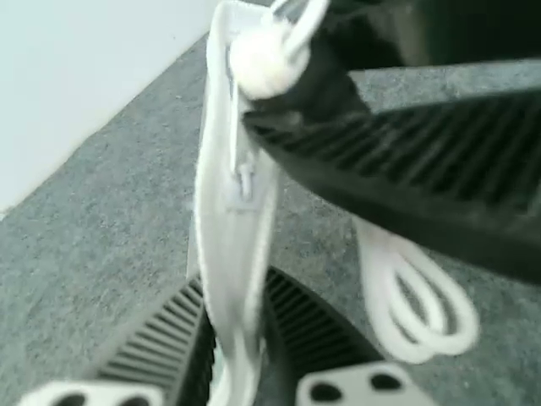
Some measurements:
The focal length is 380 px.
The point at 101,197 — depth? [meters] 0.37 m
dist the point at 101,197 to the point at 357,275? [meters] 0.26 m
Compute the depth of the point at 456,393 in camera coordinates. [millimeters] 216 mm
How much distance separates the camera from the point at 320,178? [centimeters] 7 cm
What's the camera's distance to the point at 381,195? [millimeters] 60 mm
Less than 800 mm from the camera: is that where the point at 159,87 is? yes
